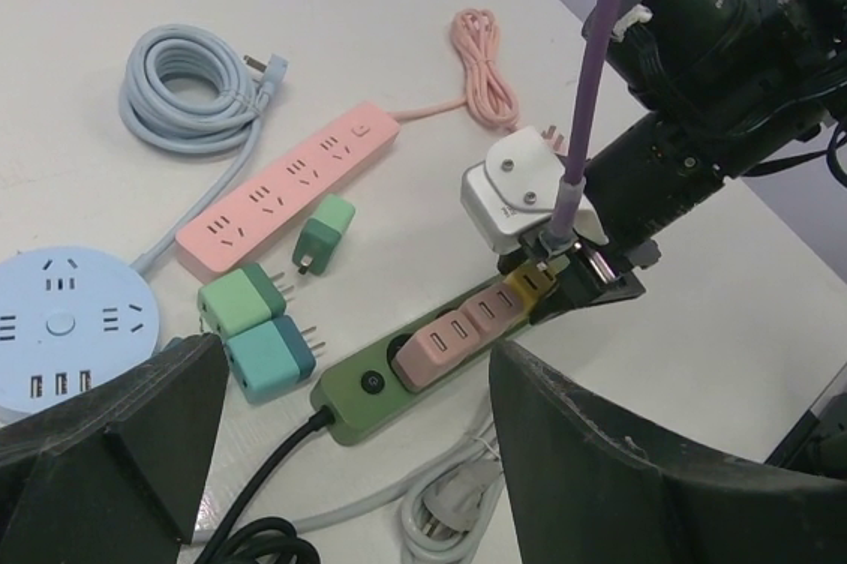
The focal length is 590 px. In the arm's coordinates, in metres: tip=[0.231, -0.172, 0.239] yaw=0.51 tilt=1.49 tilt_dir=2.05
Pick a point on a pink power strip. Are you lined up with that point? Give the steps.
Pink power strip: pixel (233, 227)
Going straight down, the gripper lands at: (242, 524)
Offset right in the image ≈ -0.035 m
Offset up in the image ≈ 0.188 m
Image right, in the arm's axes = (cos(yaw), sin(yaw)) = (cos(0.51), sin(0.51)) = (0.873, 0.488)
Image up, in the arm's axes = (-sin(yaw), cos(yaw)) = (-0.488, 0.873)
Move = offset right * image right + offset up * image up = -0.035 * (0.873, 0.488) + 0.188 * (-0.488, 0.873) = (-0.122, 0.147) m
Target = tip + move = (0.231, -0.172) + (-0.122, 0.147) = (0.109, -0.025) m
Distance to move = sqrt((-0.122)^2 + 0.147^2) = 0.191 m
Lined up (within 0.02 m)? 0.191 >= 0.02, so no
